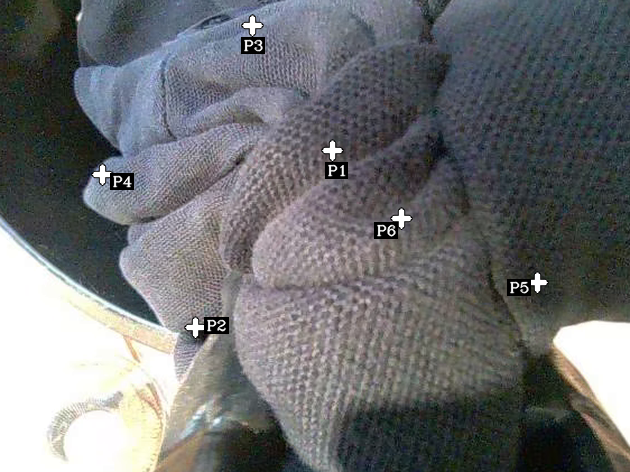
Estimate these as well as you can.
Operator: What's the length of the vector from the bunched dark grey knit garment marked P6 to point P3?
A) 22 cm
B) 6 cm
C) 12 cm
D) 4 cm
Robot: B
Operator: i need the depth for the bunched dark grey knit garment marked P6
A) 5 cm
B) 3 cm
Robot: A
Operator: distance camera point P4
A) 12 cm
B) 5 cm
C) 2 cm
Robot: A
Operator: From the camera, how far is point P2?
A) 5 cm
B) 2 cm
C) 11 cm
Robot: C
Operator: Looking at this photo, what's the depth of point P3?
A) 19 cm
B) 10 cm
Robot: B
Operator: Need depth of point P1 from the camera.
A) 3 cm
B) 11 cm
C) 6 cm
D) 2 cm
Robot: C
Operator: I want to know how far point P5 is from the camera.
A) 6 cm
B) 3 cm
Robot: A
